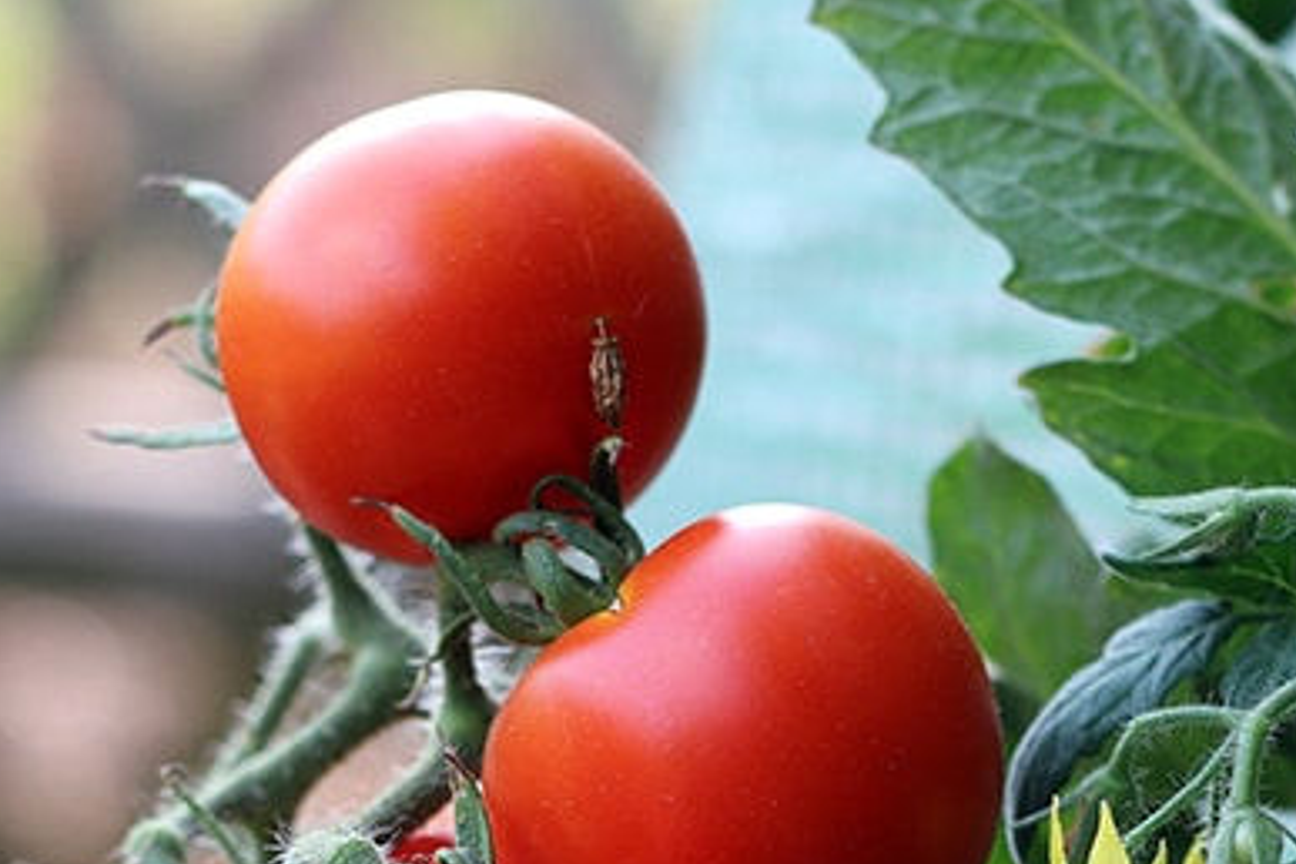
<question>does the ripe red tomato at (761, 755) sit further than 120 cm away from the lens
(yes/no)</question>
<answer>no</answer>
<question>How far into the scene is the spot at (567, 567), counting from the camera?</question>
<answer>56.9 cm</answer>
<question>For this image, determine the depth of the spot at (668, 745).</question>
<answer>54.0 cm</answer>
